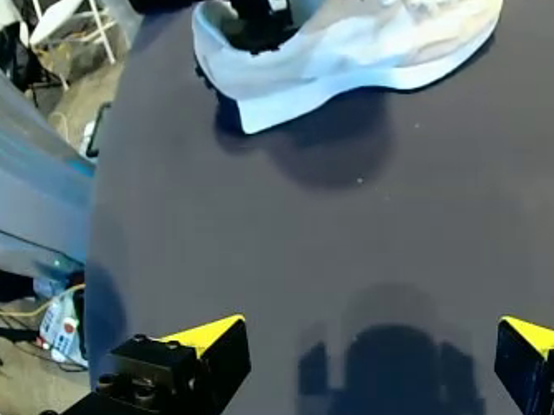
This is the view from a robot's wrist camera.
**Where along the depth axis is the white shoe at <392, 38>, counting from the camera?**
24.0cm

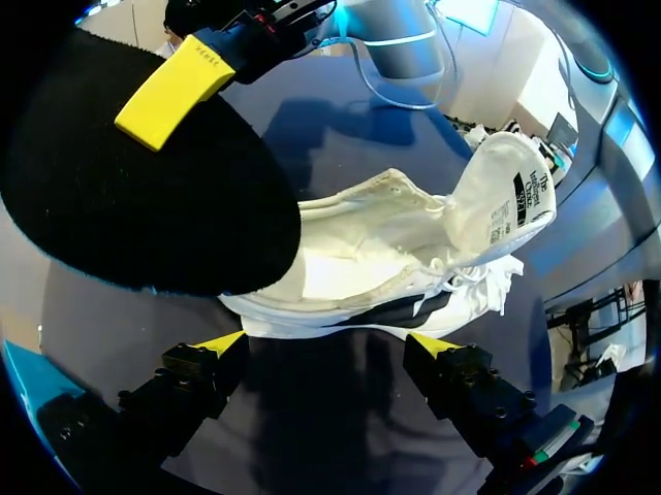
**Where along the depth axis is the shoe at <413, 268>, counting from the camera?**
9.6cm

